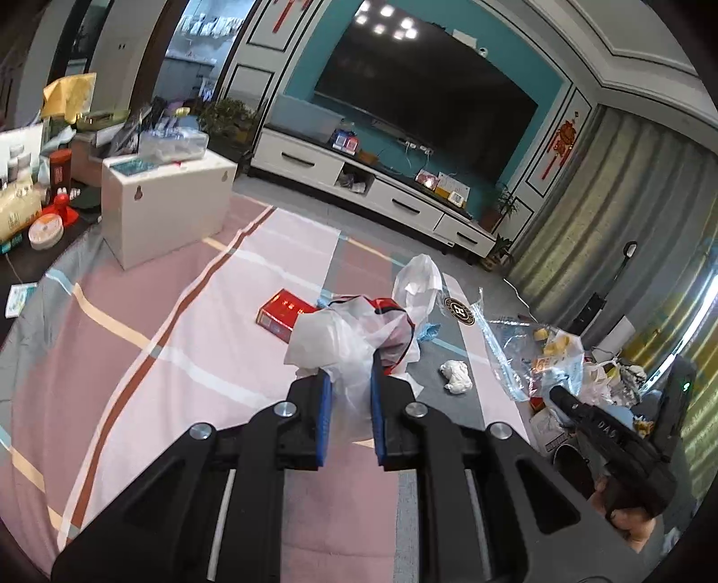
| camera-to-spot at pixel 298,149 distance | 1.643 metres |
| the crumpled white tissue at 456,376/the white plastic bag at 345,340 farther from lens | the crumpled white tissue |
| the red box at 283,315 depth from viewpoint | 0.309 metres |
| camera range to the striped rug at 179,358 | 0.227 metres |
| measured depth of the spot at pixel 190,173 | 0.279 metres |
